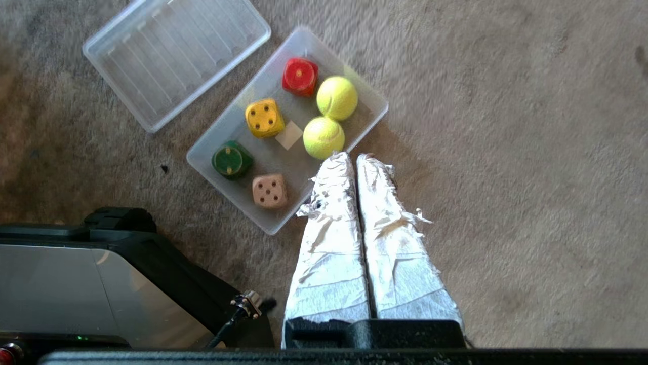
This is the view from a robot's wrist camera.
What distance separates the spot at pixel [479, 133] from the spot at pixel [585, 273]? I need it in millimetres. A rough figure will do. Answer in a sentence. Between the spot at pixel [479, 133] and the spot at pixel [585, 273], the distance is 320 mm.
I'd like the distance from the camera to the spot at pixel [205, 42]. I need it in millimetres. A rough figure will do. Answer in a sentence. The camera is separated from the spot at pixel [205, 42] by 561 mm.
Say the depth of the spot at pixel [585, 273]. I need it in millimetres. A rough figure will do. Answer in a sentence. In camera coordinates, the spot at pixel [585, 273] has a depth of 585 mm.
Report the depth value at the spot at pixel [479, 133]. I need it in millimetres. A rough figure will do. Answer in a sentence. The estimated depth of the spot at pixel [479, 133] from the camera is 568 mm.
